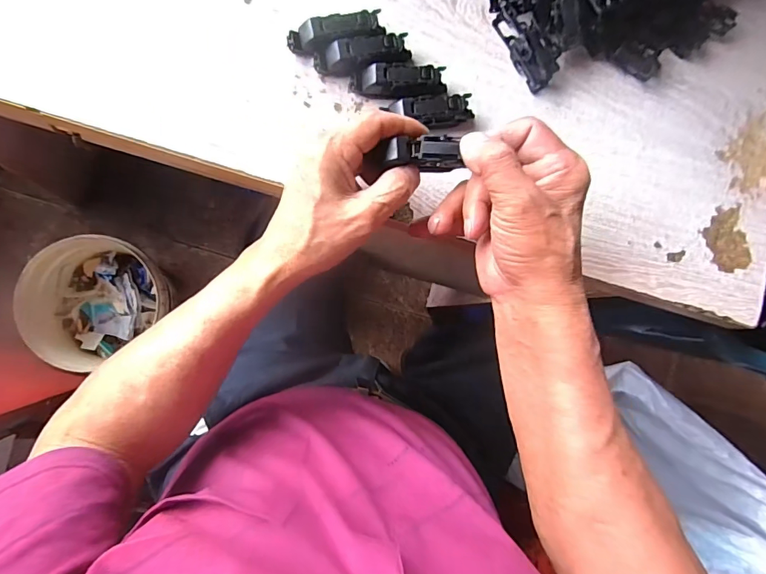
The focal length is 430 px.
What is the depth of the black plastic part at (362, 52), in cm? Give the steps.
Edges: (313, 66), (404, 42)
Actual span: about 7.5 cm
Span in pixels = sqrt((404 - 313)^2 + (66 - 42)^2) = 94 px
Depth = focal length * actual span / span in pixels = 430 * 7.5 / 94 = 34.3 cm
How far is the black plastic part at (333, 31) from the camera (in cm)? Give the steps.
Edges: (287, 45), (378, 14)
Actual span: about 7.7 cm
Span in pixels = sqrt((378 - 287)^2 + (45 - 14)^2) = 96 px
Depth = focal length * actual span / span in pixels = 430 * 7.7 / 96 = 34.5 cm
